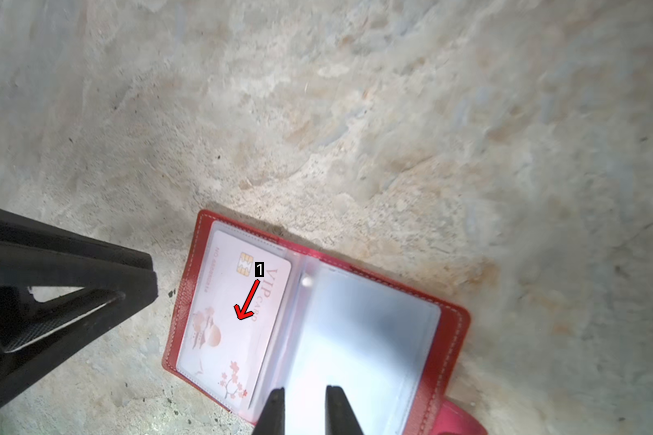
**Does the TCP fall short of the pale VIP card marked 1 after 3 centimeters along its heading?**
yes

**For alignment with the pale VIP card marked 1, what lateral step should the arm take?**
left: 3.7 centimeters

